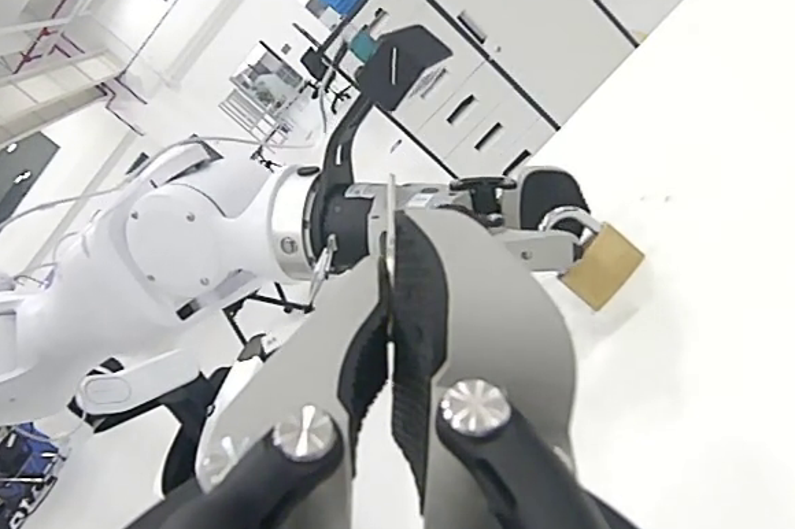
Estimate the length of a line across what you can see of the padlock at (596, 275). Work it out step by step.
True size ≈ 4.5 cm
Edge pixels: (578, 298), (627, 238)
Size in the image = √((627 - 578)² + (298 - 238)²) = 77 px
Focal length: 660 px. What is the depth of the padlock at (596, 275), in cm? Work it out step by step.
Distance = focal length × true size / size in the image = 660 × 4.5 / 77 = 38.6 cm
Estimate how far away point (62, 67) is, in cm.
613.7
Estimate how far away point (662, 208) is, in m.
0.41
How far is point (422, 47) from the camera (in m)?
0.38
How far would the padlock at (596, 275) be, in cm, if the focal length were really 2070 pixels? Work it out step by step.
Distance = focal length × true size / size in the image = 2070 × 4.5 / 77 = 121.0 cm
